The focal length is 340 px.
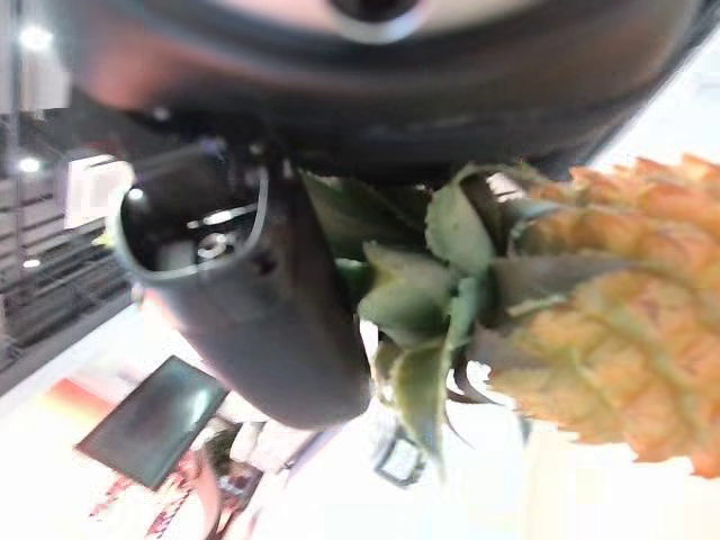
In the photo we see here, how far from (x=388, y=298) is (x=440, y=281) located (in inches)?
0.47

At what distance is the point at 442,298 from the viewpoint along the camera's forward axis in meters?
0.074

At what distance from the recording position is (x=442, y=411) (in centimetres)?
7.7

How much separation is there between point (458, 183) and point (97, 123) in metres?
0.063

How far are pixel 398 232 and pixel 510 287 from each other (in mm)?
27

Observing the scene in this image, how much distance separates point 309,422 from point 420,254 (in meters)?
0.057

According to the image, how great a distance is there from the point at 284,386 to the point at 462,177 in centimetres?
6.1

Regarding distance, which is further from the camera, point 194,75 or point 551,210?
point 551,210

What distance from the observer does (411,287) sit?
2.81 inches

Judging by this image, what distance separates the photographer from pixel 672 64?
0.051 metres

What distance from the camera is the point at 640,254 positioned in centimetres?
6.3

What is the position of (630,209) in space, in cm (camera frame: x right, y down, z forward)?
(5.7, -1.4, 6.9)

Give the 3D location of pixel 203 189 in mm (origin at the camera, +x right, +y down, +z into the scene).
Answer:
(-25, -15, 55)

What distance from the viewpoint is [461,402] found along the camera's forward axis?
85 millimetres

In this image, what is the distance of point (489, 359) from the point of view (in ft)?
0.243

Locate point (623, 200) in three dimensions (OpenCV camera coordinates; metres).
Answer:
(0.058, -0.017, 0.072)

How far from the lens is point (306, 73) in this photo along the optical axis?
0.046m

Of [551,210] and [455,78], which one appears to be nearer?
[455,78]

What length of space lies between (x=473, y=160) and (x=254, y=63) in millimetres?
40

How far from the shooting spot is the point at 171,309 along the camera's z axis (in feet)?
0.186
